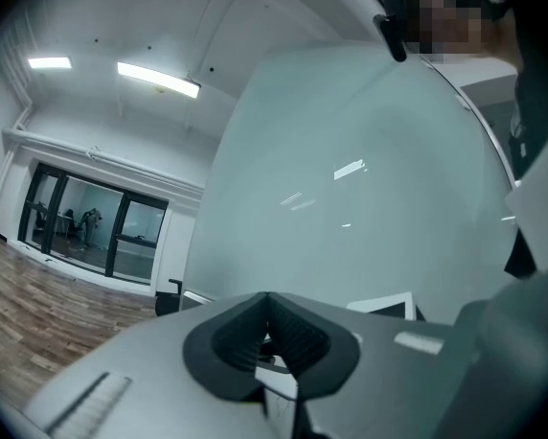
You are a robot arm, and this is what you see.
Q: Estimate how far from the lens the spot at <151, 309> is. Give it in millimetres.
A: Around 1486 millimetres
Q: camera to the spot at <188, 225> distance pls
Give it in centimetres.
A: Around 235.9 centimetres
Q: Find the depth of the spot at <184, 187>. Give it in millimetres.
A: Around 2167 millimetres
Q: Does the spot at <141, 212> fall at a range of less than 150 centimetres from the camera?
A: No
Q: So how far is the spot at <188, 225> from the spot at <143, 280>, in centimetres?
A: Around 134.4 centimetres
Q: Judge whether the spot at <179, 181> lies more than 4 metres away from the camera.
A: No
